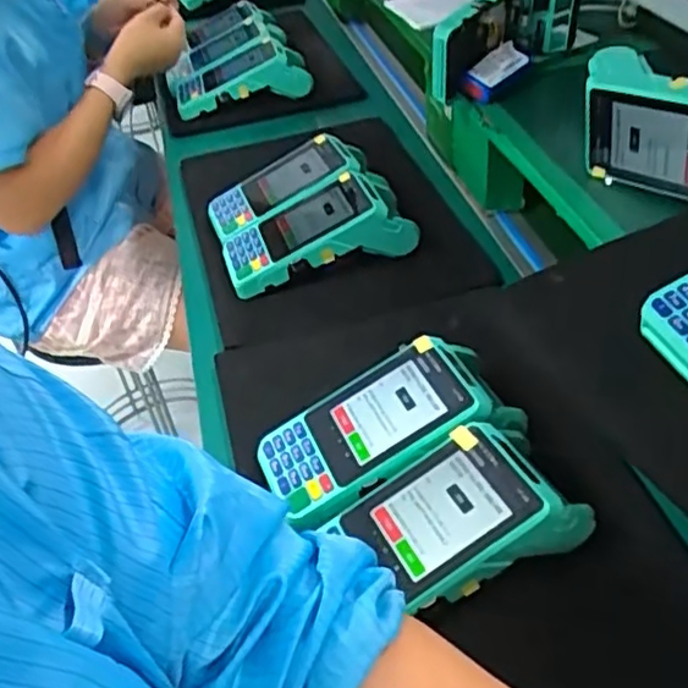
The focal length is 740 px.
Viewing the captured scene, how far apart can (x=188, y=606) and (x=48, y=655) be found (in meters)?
0.080

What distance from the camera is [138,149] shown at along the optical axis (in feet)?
3.576

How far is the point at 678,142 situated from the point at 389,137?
40.8cm

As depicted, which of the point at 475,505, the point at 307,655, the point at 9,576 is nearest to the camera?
the point at 9,576

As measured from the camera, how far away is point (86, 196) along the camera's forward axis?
0.971 m

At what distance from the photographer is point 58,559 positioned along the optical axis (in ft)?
0.749

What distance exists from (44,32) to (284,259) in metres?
0.488

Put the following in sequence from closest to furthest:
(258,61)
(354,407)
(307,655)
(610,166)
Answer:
(307,655) → (354,407) → (610,166) → (258,61)

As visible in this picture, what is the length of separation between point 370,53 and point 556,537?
0.837 meters

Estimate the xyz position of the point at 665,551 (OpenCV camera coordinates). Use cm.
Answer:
(18.4, 11.9, 42.5)

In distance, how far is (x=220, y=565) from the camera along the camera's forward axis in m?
0.293

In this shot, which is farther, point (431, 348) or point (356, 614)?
point (431, 348)

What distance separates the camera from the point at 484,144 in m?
0.662

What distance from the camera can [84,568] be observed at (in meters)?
0.235

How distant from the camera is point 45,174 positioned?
85.1 cm

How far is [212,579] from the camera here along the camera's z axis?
0.288m

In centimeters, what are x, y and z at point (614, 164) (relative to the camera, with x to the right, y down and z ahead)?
(20.2, -13.4, 55.2)

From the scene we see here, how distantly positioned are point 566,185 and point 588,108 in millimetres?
68

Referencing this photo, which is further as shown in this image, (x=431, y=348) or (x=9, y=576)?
(x=431, y=348)

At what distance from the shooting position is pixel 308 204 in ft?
2.235

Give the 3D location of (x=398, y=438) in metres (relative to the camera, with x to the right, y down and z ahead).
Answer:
(0.035, 0.060, 0.471)

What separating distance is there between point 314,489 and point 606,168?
323mm

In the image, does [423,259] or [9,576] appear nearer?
[9,576]
